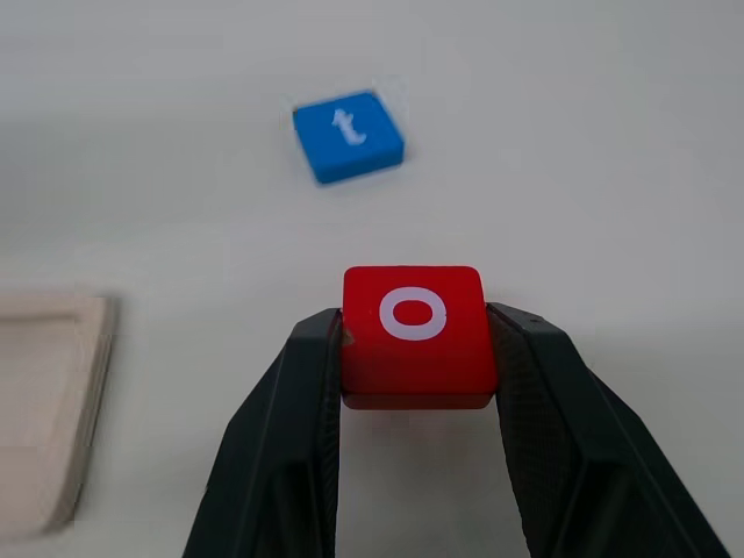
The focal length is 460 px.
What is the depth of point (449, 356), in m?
0.090
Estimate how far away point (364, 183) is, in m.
0.159
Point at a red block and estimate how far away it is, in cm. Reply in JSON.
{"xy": [416, 351], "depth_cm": 9.1}
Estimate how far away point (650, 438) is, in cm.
6.3
